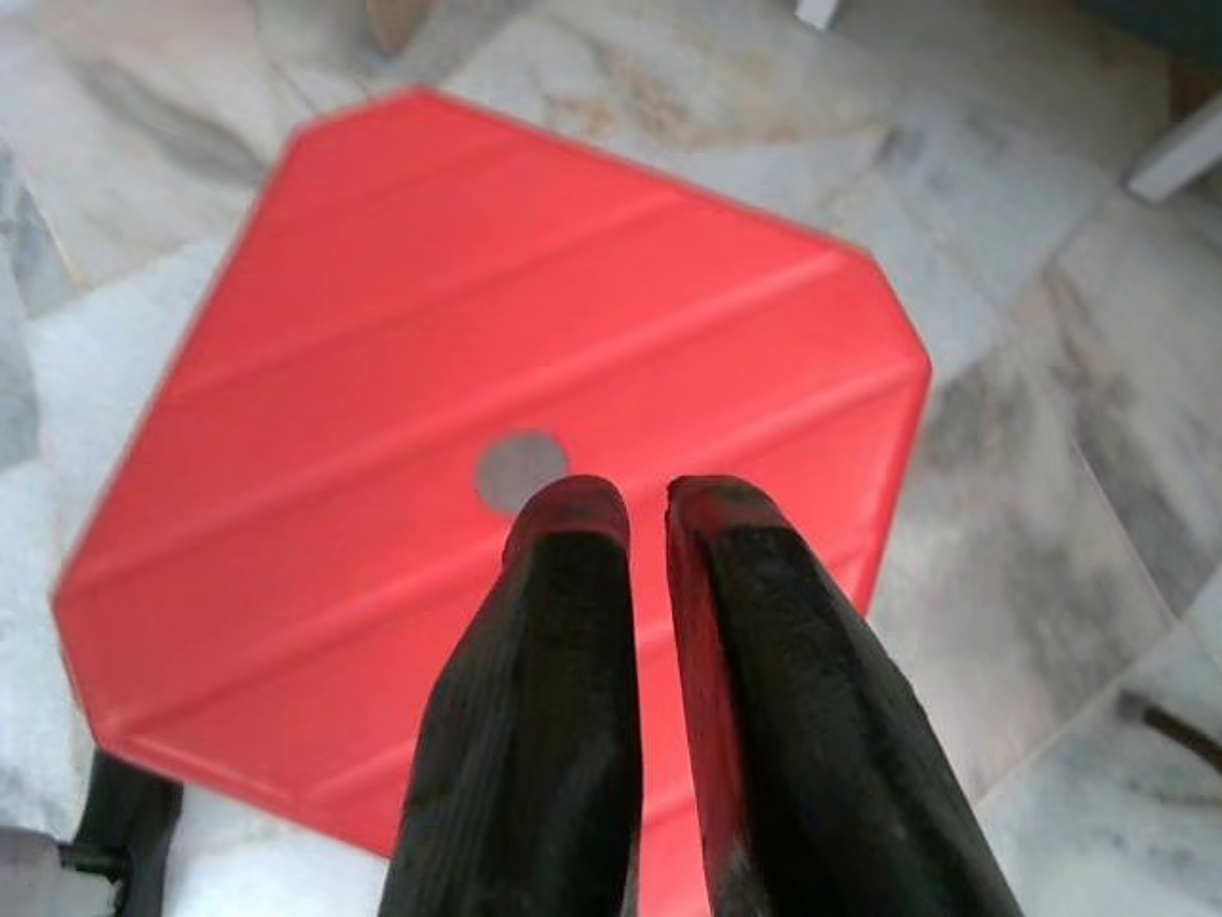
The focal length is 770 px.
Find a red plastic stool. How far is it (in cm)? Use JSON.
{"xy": [464, 304], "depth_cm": 28.3}
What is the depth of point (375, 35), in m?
0.810
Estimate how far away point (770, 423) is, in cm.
27.8
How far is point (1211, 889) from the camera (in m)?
0.673
